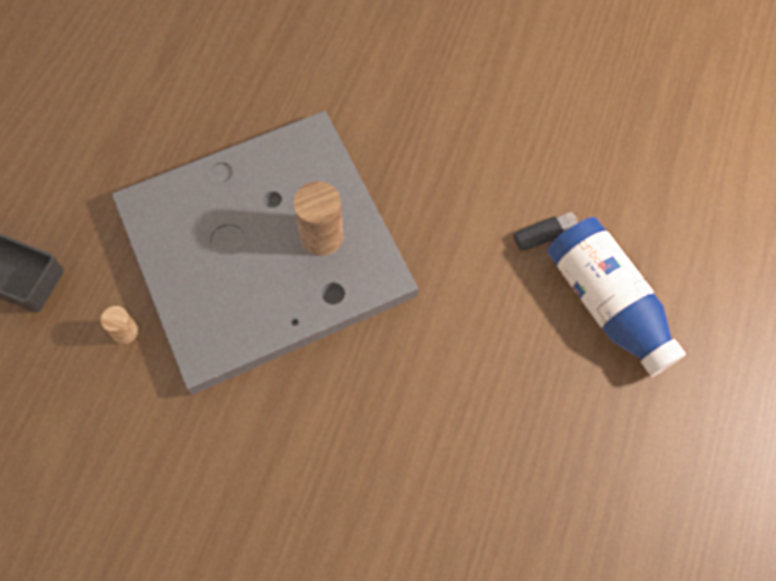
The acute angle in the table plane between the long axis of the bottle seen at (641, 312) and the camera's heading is 32 deg.
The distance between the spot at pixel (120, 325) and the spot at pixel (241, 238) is 118 millimeters.
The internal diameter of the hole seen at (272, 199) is 16 millimeters.
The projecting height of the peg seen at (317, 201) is 60 millimeters.
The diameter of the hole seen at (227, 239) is 28 millimeters.
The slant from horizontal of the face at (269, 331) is 0 deg.
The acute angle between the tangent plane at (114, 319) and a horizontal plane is 1 deg.
